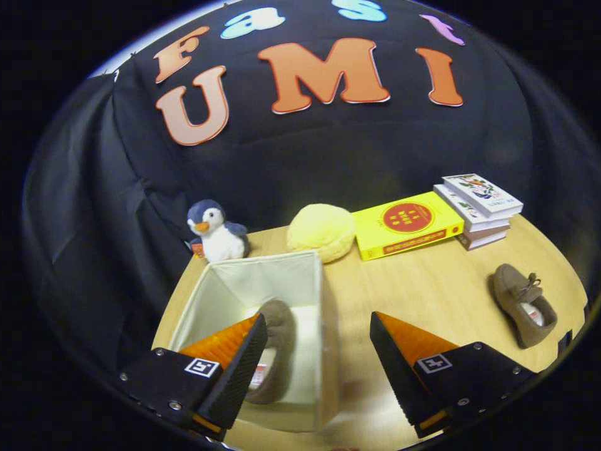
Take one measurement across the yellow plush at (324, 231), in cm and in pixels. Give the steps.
Real size: about 14.6 cm
Opposite edges: (292, 220), (352, 242)
Apparent size = sqrt((352 - 292)^2 + (242 - 220)^2) = 64 px
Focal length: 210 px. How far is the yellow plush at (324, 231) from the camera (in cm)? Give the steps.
Distance from the camera = focal length * real size / apparent size = 210 * 14.6 / 64 = 47.9 cm
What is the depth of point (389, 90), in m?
0.46
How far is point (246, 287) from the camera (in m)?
0.35
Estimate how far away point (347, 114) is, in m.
0.53
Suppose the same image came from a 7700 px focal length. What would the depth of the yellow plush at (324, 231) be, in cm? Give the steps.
Distance from the camera = focal length * real size / apparent size = 7700 * 14.6 / 64 = 1756.6 cm
